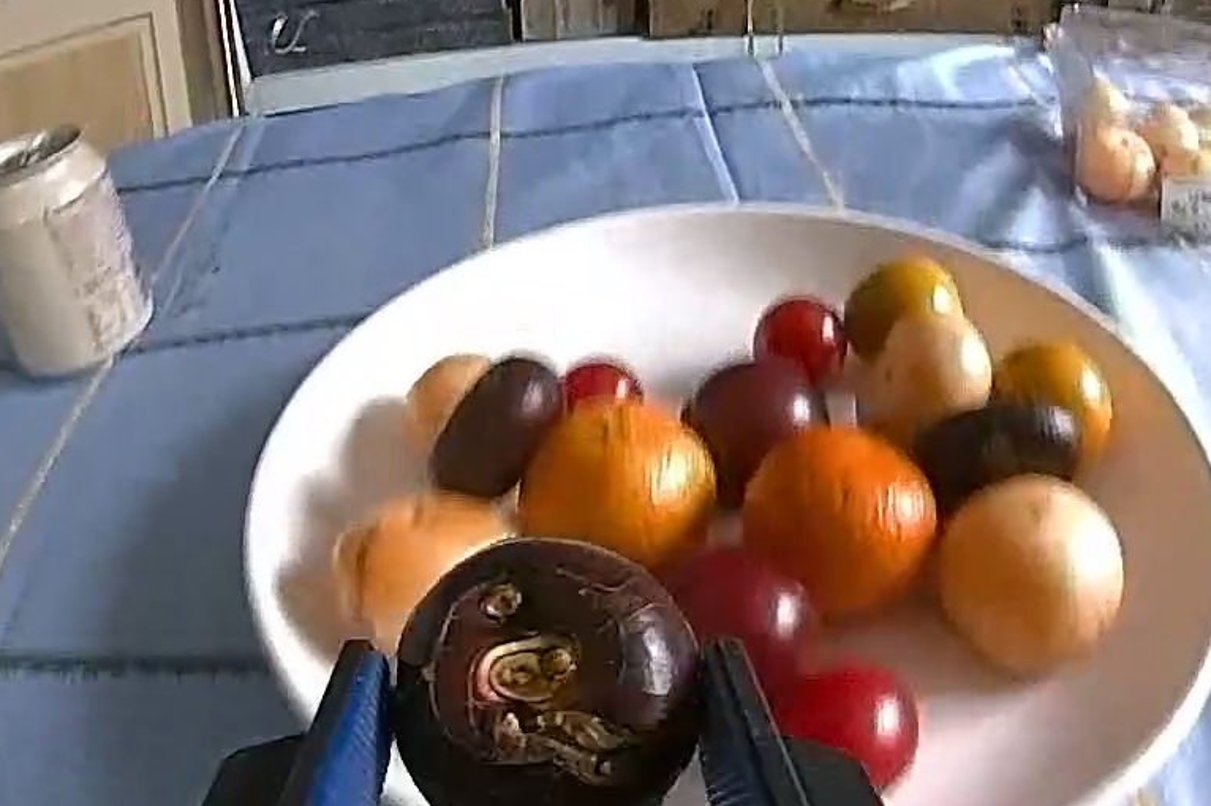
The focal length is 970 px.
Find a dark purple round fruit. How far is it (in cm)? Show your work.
Position in the image: (544, 710)
Opposite edges: (394, 691), (693, 691)
Span in pixels = 693 - 394 = 299 px
Physical span ≈ 3.7 cm
Depth = focal length × physical span / span in pixels = 970 × 3.7 / 299 = 12.0 cm
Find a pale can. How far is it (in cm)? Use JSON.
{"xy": [45, 217], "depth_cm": 32.5}
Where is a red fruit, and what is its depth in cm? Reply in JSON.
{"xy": [860, 710], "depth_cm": 17.5}
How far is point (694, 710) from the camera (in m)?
0.114
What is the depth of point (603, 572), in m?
0.122
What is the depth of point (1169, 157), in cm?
38.1
